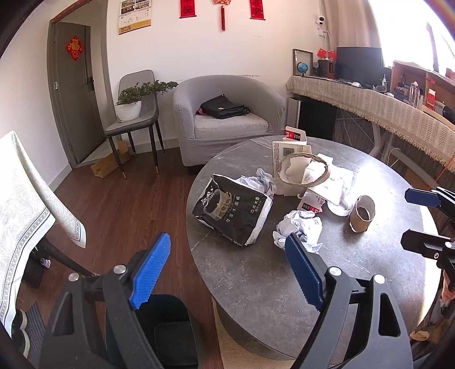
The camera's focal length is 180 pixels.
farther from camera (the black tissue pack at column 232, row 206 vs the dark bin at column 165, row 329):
dark bin
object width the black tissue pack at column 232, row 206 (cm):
7.3
